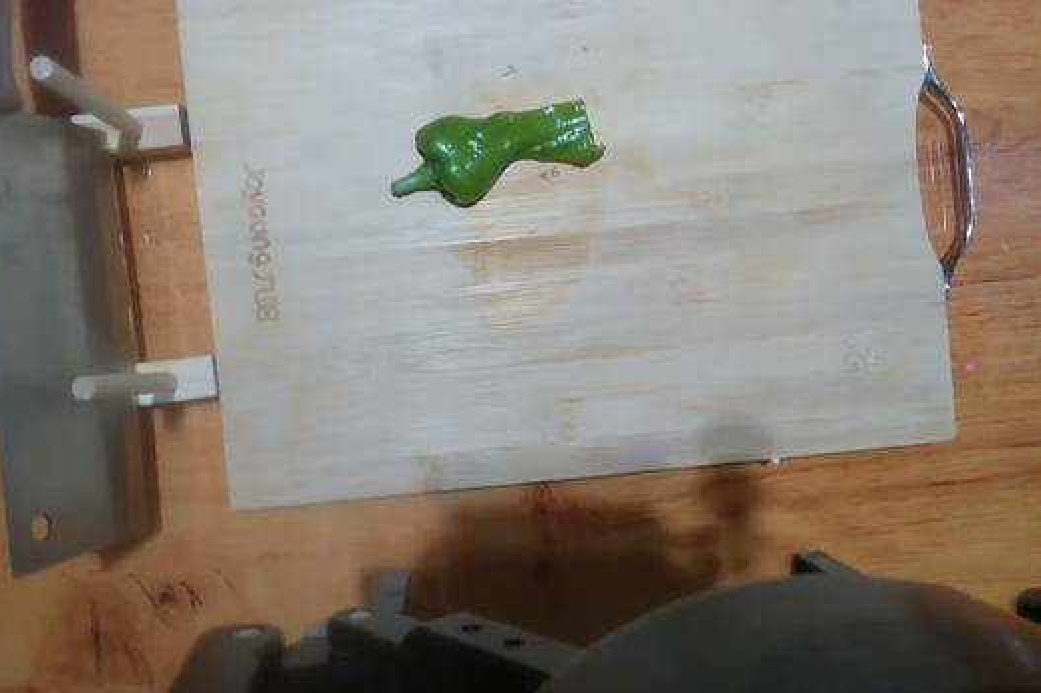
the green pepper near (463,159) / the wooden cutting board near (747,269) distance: 13.9 cm
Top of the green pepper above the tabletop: 3.2 cm
